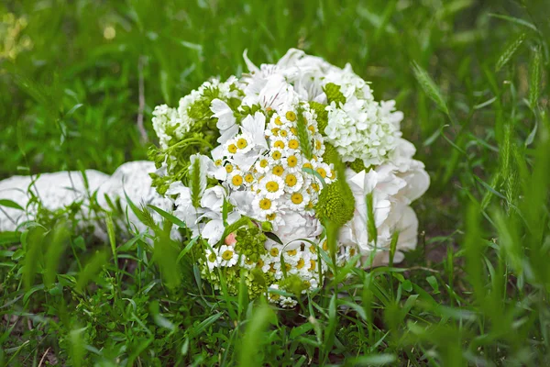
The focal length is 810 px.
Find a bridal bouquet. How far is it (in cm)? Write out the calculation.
Location: (288, 175)
Edge pixels: (150, 153), (420, 194)
Size in pixels = √((420 − 150)² + (194 − 153)²) = 273 px
Actual size ≈ 25.0 cm
Distance from the camera = focal length × actual size ÷ size in pixels = 810 × 25.0 ÷ 273 = 74.2 cm
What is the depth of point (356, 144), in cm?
76.6
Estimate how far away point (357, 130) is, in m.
0.771
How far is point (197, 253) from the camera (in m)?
0.748
